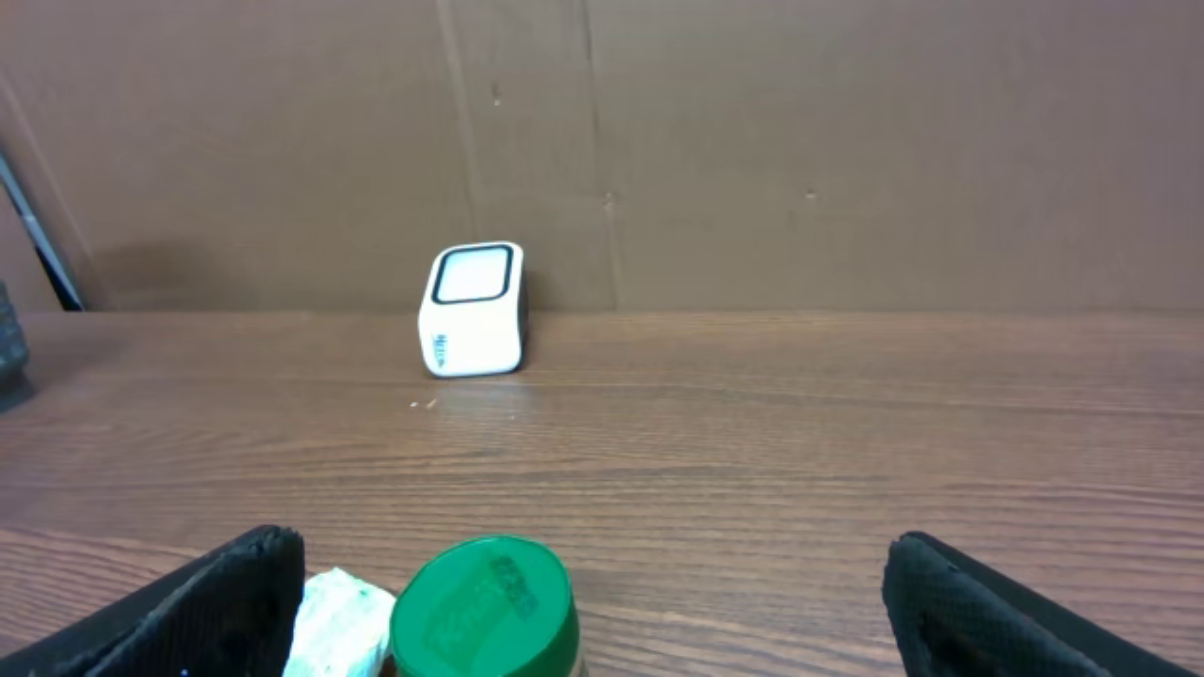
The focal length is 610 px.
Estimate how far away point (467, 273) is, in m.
0.575
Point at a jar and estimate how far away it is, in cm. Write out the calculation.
Location: (482, 623)
Edge pixels: (394, 606), (574, 606)
Span in the image = 574 - 394 = 180 px
Physical span: about 6.6 cm
Distance from the camera = focal length * physical span / span in the image = 610 * 6.6 / 180 = 22.4 cm
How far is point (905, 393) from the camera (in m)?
0.453
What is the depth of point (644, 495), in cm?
38.5
